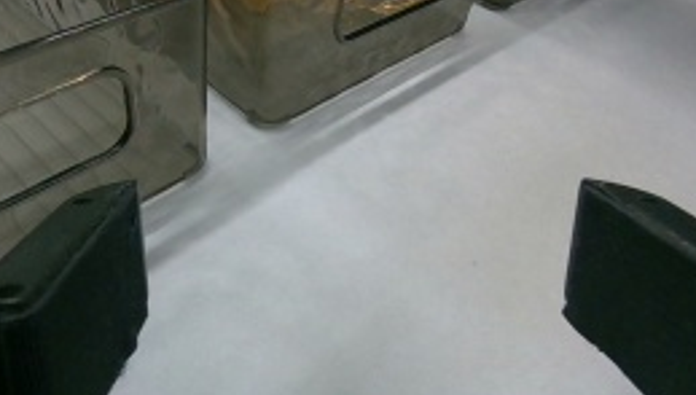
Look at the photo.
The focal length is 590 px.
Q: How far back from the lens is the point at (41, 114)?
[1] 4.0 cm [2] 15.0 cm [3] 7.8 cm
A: 2
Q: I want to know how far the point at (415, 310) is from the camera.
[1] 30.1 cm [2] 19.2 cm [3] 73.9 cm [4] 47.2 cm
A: 2
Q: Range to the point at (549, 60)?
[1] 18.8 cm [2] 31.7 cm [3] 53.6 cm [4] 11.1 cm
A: 2
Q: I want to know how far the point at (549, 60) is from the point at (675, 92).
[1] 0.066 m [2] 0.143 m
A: 1
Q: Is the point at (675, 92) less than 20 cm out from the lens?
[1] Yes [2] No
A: 2
